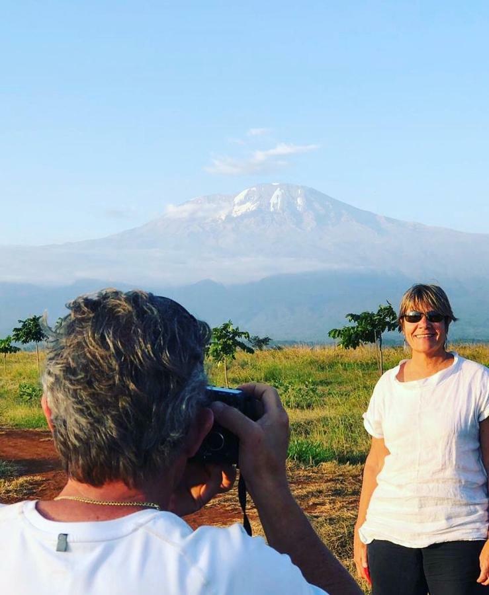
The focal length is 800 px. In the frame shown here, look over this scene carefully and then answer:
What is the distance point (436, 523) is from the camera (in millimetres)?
2930

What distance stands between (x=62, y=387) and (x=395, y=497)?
2019mm

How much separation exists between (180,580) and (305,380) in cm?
1469

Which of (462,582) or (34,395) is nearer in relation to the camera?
(462,582)

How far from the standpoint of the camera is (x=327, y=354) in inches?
862

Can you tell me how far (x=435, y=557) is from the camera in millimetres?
2932

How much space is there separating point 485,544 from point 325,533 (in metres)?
2.77

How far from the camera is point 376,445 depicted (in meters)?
3.28

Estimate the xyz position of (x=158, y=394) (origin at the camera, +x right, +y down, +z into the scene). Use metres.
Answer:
(-0.14, 0.16, 1.30)

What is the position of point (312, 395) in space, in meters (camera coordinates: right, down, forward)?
(1.13, 1.61, 13.23)

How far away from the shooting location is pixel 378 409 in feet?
10.7

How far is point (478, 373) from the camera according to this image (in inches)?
120

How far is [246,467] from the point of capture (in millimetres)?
1478

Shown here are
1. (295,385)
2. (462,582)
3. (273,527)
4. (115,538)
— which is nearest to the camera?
(115,538)

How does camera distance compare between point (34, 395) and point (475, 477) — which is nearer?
point (475, 477)

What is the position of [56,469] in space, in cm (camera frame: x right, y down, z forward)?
(-198, 181, 842)

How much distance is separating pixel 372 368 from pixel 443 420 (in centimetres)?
1576

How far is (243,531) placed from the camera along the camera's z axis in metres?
1.23

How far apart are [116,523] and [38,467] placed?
7666 mm

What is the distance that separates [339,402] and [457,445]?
9.32m

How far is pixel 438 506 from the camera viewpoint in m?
2.95

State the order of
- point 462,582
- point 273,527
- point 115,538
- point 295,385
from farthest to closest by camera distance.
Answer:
point 295,385 → point 462,582 → point 273,527 → point 115,538
